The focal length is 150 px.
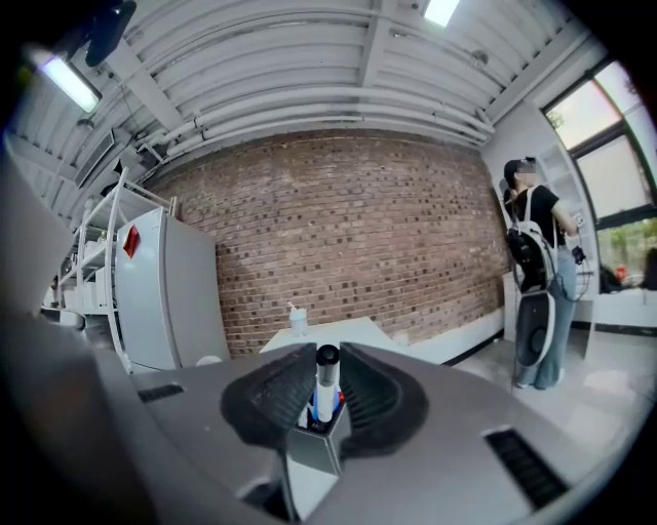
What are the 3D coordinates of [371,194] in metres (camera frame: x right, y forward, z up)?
(0.354, 1.253, 0.605)

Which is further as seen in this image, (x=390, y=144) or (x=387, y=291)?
(x=390, y=144)

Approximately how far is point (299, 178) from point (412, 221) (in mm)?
1058

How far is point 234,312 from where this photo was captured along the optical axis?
1.092 m

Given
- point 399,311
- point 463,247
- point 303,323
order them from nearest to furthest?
point 303,323 → point 399,311 → point 463,247

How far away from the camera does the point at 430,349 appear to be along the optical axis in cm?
113.0

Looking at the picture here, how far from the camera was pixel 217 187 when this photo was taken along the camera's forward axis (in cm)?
116.9

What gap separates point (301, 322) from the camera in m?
0.819

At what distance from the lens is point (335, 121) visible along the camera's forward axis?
1244 mm

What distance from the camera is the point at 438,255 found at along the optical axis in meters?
1.247

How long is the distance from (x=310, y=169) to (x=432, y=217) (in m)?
1.210

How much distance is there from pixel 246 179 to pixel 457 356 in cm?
253.9

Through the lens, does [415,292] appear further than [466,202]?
No

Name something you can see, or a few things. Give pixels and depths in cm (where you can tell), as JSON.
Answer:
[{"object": "brick wall", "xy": [340, 235], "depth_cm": 120.2}, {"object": "pen", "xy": [325, 387]}, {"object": "backpack", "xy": [535, 257]}, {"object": "holder", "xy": [312, 446]}]

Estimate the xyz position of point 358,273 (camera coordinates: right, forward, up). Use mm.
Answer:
(221, 1184, -72)

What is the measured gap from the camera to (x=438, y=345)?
1142mm

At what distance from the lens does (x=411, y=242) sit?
1.238 metres

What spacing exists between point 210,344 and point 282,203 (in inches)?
46.12
